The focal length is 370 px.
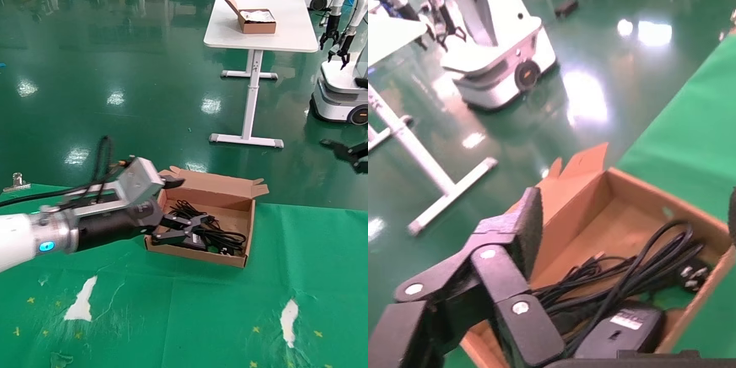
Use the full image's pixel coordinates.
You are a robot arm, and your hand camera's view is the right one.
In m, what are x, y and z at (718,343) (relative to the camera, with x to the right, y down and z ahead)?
(0.156, 0.150, 0.322)

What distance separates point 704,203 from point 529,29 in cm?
199.4

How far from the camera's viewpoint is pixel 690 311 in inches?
12.39

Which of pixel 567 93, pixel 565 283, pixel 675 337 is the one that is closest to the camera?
pixel 675 337

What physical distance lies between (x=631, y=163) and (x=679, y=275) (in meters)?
0.188

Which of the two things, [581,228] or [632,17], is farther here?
[632,17]

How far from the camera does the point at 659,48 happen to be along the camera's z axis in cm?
219.1

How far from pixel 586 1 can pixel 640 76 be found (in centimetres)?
134.7

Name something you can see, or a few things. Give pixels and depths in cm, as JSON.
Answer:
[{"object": "black mouse", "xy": [623, 328], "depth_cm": 33.8}, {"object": "box", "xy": [677, 207], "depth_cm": 38.4}]

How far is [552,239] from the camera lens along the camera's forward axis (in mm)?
433

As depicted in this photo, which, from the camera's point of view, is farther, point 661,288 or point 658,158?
point 658,158

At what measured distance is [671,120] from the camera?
0.530m

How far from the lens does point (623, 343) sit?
0.322 metres

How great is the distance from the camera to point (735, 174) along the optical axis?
0.434 m

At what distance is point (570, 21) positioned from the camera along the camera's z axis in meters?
2.890

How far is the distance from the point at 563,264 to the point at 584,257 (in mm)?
26

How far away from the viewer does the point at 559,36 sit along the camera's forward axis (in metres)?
2.776

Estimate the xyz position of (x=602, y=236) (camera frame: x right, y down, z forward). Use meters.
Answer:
(0.062, 0.064, 0.444)
